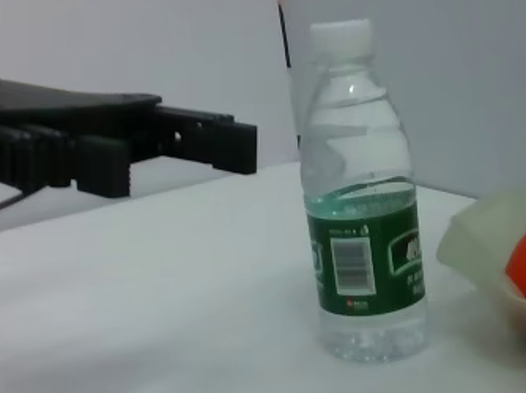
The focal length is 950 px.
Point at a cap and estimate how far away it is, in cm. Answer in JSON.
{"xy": [339, 41], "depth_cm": 46.7}
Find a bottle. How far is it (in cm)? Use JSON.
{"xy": [359, 189], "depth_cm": 47.8}
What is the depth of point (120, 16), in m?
0.91
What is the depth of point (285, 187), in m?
0.92
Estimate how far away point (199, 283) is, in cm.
67.4
